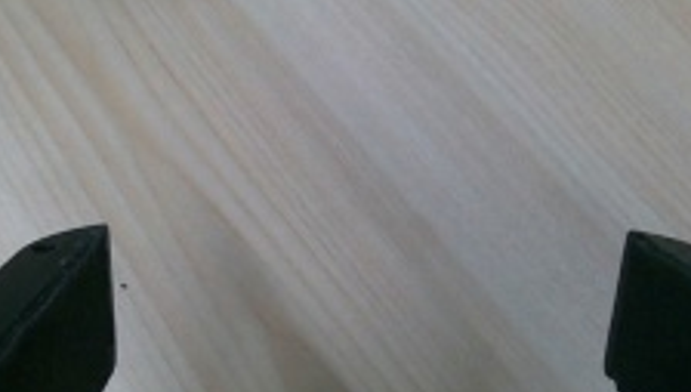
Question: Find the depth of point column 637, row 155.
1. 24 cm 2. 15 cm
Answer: 2

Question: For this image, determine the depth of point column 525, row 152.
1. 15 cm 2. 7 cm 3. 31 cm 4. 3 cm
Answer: 1

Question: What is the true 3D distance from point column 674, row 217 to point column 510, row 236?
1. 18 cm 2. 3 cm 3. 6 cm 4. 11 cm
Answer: 2

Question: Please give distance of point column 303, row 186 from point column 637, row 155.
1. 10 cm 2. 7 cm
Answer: 2

